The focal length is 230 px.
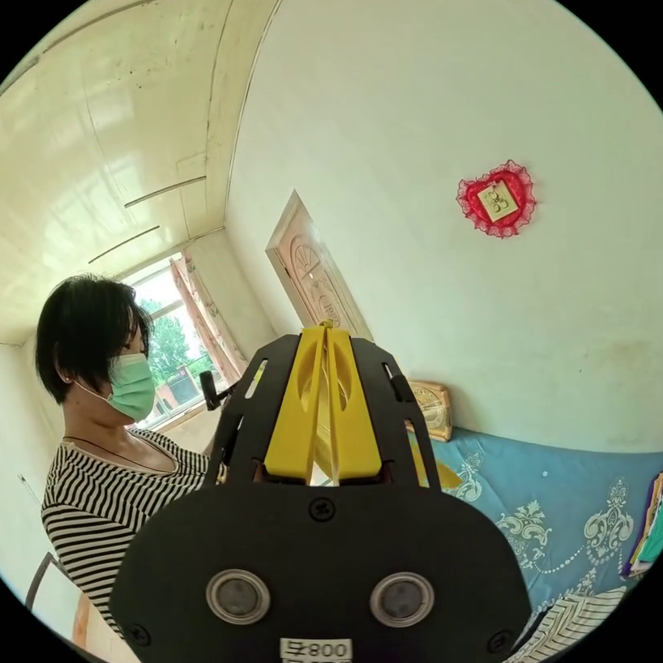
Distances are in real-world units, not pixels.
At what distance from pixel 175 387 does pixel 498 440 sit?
3.969 m

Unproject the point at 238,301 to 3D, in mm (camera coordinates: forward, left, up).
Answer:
(3276, 1421, 457)

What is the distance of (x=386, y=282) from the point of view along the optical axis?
1206 mm

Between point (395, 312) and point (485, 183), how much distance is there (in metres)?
0.818

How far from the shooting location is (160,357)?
2.935m

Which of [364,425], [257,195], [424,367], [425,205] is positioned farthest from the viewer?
[257,195]

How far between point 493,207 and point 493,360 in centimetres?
64.1

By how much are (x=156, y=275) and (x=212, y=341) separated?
4.970 ft

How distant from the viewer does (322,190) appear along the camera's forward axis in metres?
1.192

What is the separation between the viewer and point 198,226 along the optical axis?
2742mm

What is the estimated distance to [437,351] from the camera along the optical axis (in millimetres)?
1142

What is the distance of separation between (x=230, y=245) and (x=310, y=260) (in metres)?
2.099

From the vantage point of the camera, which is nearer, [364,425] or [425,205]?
[364,425]

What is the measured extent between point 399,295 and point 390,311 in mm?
147

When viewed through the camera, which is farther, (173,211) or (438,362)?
(173,211)

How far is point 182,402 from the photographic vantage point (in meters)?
3.045

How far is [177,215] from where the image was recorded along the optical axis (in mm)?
2203

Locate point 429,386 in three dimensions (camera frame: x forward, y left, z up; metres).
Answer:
(1.248, -0.579, -0.320)

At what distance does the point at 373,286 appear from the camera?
1311 millimetres

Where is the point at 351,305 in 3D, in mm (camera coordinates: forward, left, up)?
(1653, -146, 194)

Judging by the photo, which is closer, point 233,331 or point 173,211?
point 173,211

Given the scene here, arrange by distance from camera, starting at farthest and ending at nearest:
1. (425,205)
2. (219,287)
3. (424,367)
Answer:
(219,287)
(424,367)
(425,205)

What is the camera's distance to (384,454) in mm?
62
